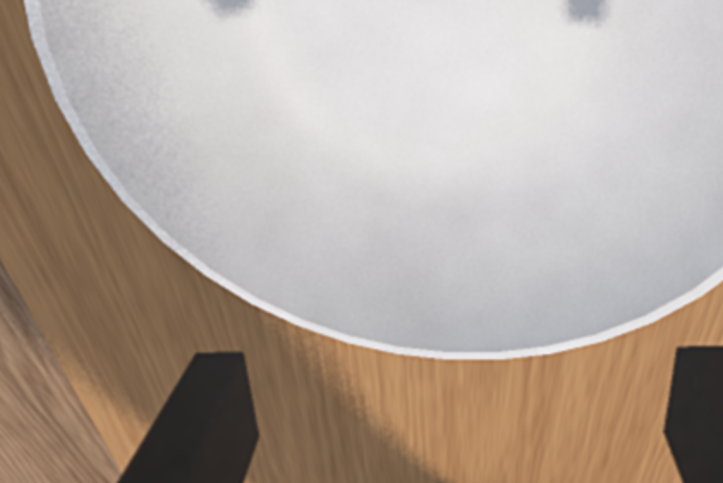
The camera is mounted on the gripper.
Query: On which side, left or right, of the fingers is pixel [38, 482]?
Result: Left, no doubt.
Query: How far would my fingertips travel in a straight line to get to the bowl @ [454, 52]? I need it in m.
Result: It's 0.091 meters.
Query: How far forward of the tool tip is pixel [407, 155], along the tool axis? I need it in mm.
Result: Roughly 93 millimeters ahead of the tips.
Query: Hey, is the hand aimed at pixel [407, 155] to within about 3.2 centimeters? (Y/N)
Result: Y
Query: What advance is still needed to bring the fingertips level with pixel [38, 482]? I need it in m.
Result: About 0.173 meters along the axis.
